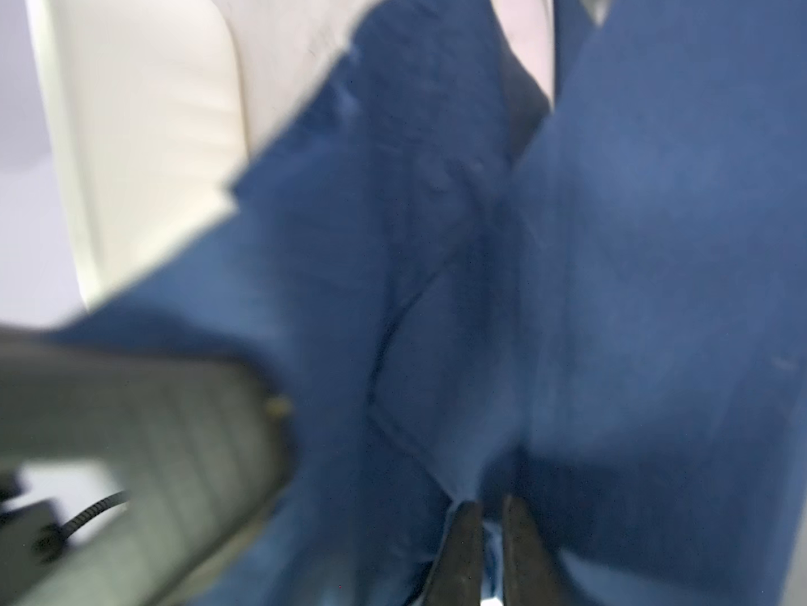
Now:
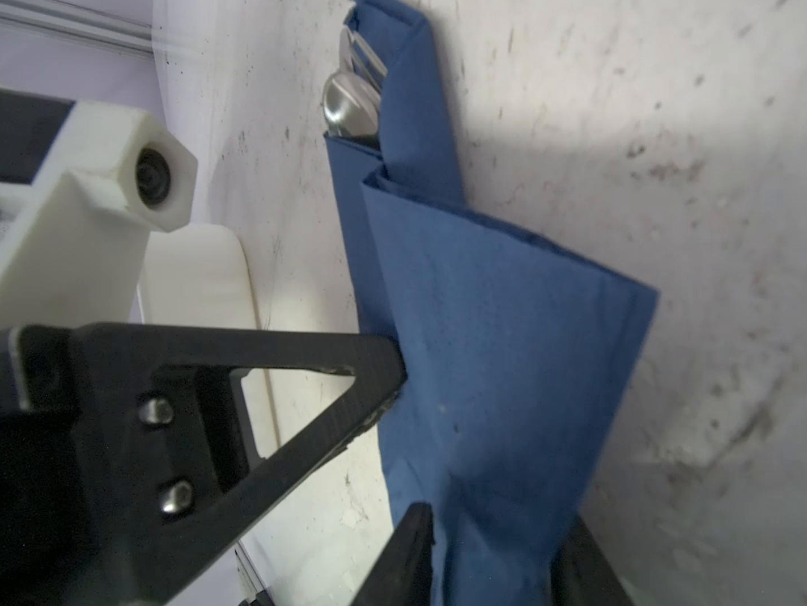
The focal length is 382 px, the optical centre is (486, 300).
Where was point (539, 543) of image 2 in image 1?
moved
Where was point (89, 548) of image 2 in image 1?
out of view
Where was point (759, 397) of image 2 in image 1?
out of view
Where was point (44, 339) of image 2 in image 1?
moved
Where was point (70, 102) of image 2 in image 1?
out of view
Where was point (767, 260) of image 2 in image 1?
out of view
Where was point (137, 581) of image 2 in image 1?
moved
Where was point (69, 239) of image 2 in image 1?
out of view
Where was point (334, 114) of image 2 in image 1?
out of view
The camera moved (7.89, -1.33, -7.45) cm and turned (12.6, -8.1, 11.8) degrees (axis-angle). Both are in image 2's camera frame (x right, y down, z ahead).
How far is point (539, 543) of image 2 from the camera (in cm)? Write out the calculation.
Same point in image 1: it moved, so can't triangulate
Depth ~ 7.5 cm
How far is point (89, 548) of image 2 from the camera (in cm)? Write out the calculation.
Same point in image 1: out of view, so can't triangulate
Depth ~ 8.5 cm
